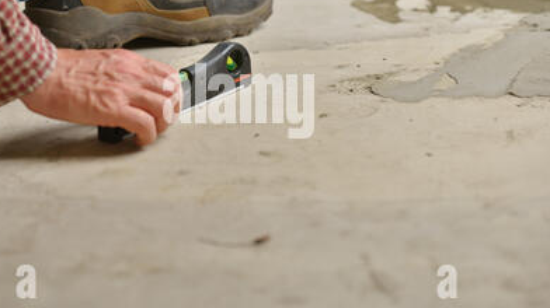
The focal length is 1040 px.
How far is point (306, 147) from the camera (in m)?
1.010
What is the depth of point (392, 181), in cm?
95.0
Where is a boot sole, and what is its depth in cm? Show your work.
Position in the image: (138, 25)
Edges: (34, 23), (270, 14)
Apparent size = sqrt((270 - 34)**2 + (23 - 14)**2) = 236 px
Real size ~ 28.0 cm
Distance = focal length * real size / apparent size = 1040 * 28.0 / 236 = 123.4 cm
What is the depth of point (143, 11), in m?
1.248
